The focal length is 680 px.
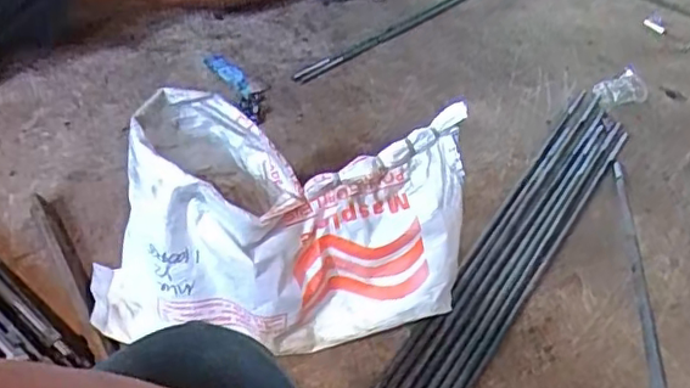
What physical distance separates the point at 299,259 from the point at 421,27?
2.600ft

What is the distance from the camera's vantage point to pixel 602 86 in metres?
1.312

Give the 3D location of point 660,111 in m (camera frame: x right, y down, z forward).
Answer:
(0.602, -0.158, 1.301)

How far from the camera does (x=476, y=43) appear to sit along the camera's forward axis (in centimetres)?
145.0

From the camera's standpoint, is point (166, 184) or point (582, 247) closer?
point (166, 184)

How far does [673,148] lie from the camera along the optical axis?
123.0 cm

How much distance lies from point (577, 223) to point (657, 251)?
0.125m

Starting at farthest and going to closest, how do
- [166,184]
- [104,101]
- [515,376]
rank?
1. [104,101]
2. [515,376]
3. [166,184]

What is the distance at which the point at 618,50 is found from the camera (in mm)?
1466

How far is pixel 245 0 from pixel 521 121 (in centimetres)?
60.5

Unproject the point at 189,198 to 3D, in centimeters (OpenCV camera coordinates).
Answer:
(-16.9, 0.5, 73.3)

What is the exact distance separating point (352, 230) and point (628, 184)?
1.843 ft

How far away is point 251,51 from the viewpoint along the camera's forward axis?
4.377ft

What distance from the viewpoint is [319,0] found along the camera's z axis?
1.439 m

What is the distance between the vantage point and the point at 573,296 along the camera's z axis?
3.211 ft

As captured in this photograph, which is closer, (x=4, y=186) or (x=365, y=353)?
(x=365, y=353)

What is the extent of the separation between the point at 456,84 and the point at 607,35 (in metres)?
0.437

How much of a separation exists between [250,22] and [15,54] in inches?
17.80

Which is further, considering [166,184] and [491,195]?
[491,195]

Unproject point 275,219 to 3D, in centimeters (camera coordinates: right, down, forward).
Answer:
(-8.0, 2.9, 77.5)

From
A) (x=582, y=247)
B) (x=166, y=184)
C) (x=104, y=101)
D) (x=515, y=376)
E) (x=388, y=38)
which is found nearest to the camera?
(x=166, y=184)

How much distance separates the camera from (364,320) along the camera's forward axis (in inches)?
34.10

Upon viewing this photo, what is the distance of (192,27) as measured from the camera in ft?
4.522
